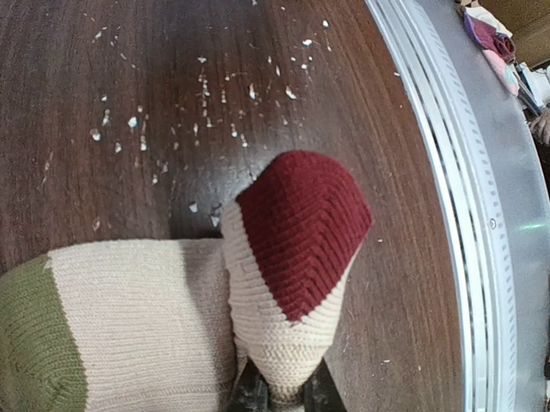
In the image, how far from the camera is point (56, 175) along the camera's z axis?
7.9 centimetres

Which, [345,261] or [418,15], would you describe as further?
[418,15]

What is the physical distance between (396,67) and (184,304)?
0.220 meters

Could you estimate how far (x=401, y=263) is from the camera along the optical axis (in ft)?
0.495

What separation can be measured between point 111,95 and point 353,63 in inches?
5.76

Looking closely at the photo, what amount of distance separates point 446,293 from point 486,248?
84 mm

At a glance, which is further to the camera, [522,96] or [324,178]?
[522,96]

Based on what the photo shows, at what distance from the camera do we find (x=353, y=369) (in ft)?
0.400

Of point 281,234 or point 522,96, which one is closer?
point 281,234

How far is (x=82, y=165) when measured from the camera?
8.4cm

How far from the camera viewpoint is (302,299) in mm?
72

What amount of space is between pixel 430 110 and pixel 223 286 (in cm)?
21.3

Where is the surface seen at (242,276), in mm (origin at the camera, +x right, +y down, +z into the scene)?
(-11, 17, 80)

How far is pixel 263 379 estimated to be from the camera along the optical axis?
0.072 m

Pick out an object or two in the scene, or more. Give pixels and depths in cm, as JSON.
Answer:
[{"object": "table", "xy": [103, 77], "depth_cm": 9.2}]

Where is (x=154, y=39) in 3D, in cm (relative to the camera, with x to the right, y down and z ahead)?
(-5.8, -7.9, 10.5)

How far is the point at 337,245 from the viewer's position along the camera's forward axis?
0.075 metres

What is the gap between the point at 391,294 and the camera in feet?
0.468
